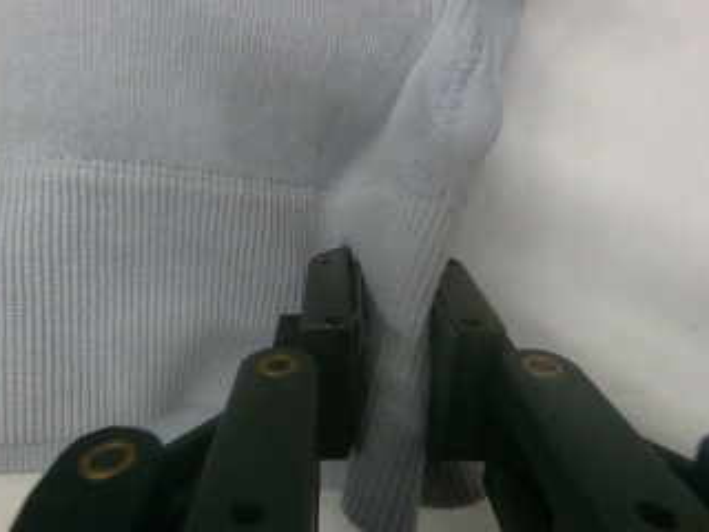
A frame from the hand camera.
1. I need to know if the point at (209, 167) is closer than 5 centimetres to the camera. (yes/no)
No.
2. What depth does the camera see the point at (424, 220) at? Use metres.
0.089 metres.
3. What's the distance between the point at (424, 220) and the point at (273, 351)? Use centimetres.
3.7 centimetres.
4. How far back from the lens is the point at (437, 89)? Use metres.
0.097 metres.
